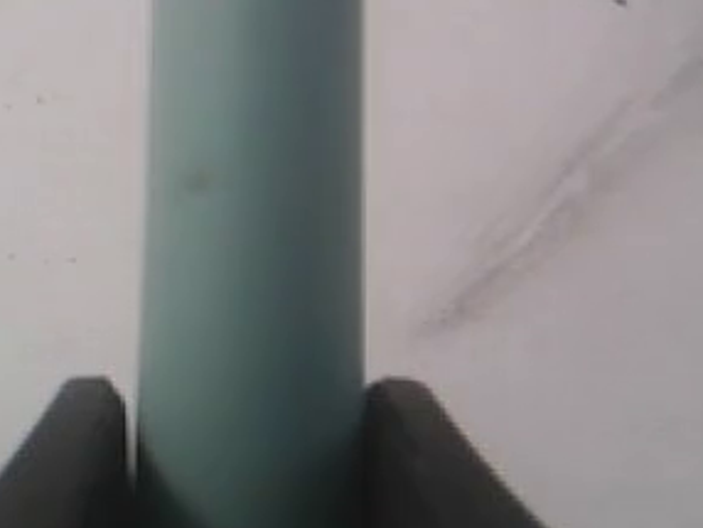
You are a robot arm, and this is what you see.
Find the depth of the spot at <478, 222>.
Roughly 254 mm.

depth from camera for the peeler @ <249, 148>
Roughly 105 mm.

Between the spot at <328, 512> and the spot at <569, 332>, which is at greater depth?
The spot at <569, 332>.

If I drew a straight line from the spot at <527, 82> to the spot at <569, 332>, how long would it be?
Roughly 54 mm.

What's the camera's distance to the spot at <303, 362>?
Roughly 108 mm.

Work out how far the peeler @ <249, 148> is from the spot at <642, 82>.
Roughly 163 mm.

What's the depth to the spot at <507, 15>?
Roughly 244 mm.

